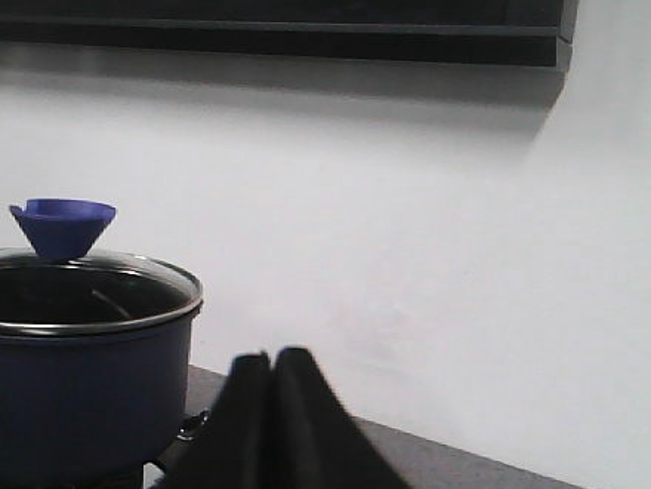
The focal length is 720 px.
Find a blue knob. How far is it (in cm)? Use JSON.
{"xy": [62, 228], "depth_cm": 41.1}
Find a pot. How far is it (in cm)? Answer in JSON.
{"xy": [43, 394], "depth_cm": 35.6}
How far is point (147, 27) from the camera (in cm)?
65.0
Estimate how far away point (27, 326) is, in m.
0.350
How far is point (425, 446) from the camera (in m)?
0.591
